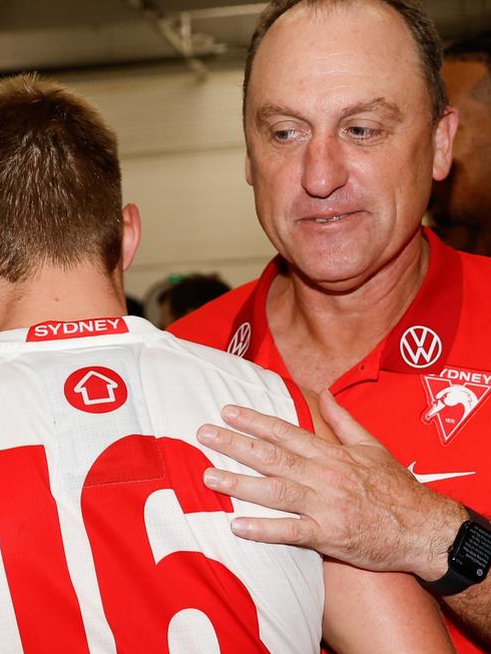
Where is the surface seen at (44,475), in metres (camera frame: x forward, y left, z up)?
(1.23, 0.24, -0.18)

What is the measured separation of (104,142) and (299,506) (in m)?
0.58

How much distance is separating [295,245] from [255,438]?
0.65m

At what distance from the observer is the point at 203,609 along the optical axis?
1221mm

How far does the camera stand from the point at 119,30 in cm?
1299

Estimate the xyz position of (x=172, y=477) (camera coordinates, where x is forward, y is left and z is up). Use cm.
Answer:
(126, 9, -18)

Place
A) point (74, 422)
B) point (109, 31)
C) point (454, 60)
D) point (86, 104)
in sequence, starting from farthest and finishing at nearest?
point (109, 31) > point (454, 60) > point (86, 104) > point (74, 422)

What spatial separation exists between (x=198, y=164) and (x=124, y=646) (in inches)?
537

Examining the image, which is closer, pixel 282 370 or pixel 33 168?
pixel 33 168

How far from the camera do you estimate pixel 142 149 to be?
1457 centimetres

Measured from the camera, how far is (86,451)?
1.25 m

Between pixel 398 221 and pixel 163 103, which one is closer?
pixel 398 221

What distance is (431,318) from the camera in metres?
1.85

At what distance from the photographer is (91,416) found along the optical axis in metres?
1.27

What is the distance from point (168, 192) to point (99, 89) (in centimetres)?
163

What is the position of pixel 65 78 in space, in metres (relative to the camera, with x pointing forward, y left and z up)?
(14.12, 2.38, 3.28)

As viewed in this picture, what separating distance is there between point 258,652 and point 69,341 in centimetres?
45

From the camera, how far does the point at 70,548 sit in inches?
47.3

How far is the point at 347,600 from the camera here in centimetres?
135

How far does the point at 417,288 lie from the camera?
198 cm

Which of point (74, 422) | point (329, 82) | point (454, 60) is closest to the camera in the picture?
point (74, 422)

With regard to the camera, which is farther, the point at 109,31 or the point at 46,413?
the point at 109,31

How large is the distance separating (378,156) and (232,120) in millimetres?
12982
